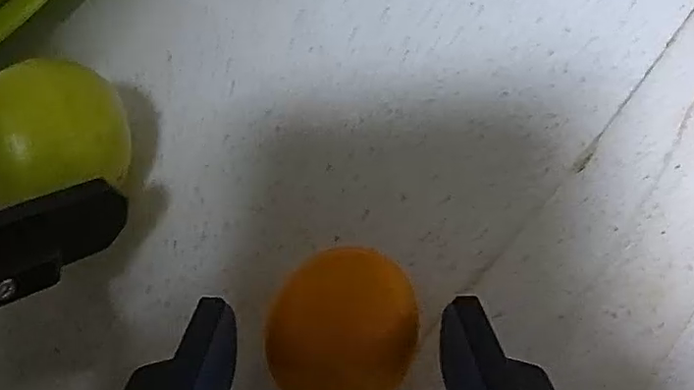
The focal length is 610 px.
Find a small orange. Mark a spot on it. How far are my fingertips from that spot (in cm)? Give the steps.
Where the fingertips would meet: pixel (342, 316), depth ≈ 12.9 cm
Small orange: pixel (342, 328), depth ≈ 11.3 cm
Ahead = object depth - fingertip depth = 11.3 - 12.9 = -1.6 cm
Right of the fingertips ≈ 0.0 cm
Down from the fingertips ≈ -0.2 cm
Straight-line distance = √(ahead² + right² + down²) = √((-1.6)² + 0.0² + (-0.2)²) = 1.6 cm
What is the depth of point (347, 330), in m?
0.113
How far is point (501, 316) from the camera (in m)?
0.136
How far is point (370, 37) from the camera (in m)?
0.194
